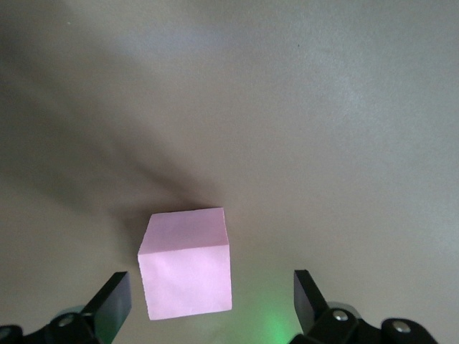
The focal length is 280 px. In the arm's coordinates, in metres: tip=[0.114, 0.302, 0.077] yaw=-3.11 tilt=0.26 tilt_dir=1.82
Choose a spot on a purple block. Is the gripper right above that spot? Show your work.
Purple block: pixel (183, 252)
Spot straight below the gripper: (212, 240)
Offset right in the picture ≈ -0.019 m
Offset up in the picture ≈ -0.002 m
Picture right, in the arm's axes = (cos(yaw), sin(yaw)) = (cos(-3.11), sin(-3.11)) = (-1.000, -0.032)
Picture up, in the arm's axes = (-sin(yaw), cos(yaw)) = (0.032, -1.000)
Move = offset right · picture right + offset up · picture up = -0.019 · (-1.000, -0.032) + (-0.002) · (0.032, -1.000) = (0.019, 0.003) m
Target = tip + move = (0.114, 0.302) + (0.019, 0.003) = (0.133, 0.305) m
Distance to move = √(0.019² + 0.003²) = 0.019 m
Lined up (within 0.02 m)? 0.019 < 0.02, so yes
